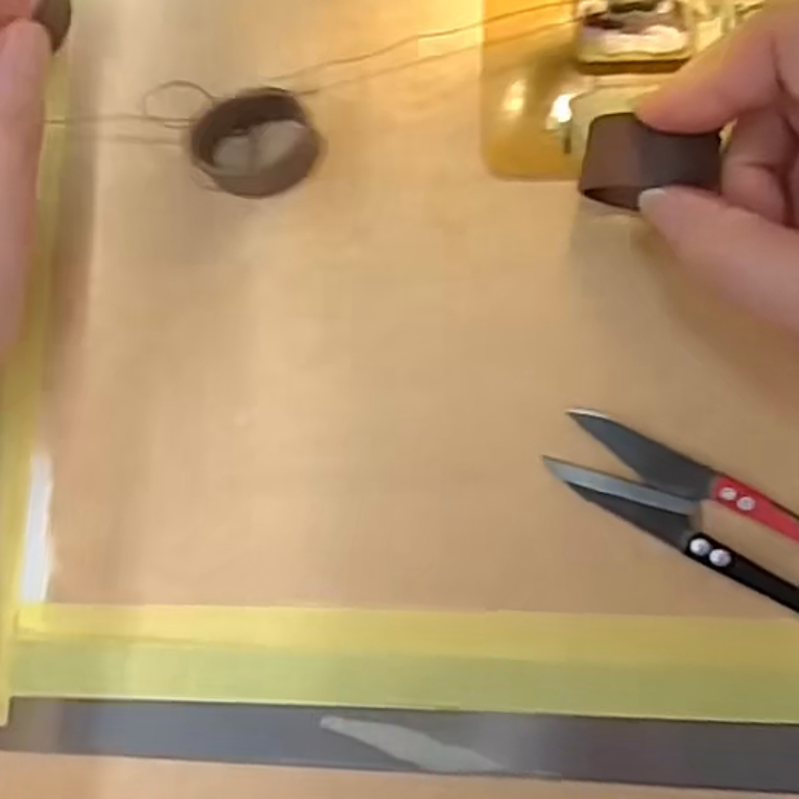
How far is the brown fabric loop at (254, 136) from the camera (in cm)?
23.5
